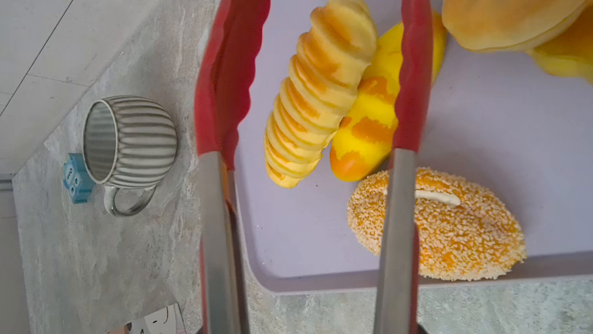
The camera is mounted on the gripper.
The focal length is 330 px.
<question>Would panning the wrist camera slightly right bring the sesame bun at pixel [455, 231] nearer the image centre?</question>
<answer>yes</answer>
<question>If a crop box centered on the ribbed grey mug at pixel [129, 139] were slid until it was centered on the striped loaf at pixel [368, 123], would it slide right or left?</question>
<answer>right</answer>
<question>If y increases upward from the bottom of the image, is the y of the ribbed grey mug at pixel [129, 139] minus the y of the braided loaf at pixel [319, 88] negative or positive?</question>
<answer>negative</answer>
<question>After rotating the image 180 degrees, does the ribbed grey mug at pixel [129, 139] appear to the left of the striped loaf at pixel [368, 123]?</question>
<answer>no</answer>
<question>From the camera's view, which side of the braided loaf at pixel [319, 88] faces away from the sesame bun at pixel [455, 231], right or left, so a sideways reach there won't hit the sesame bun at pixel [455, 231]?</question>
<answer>left</answer>
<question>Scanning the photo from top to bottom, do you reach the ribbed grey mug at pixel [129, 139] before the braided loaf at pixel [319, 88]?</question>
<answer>no</answer>
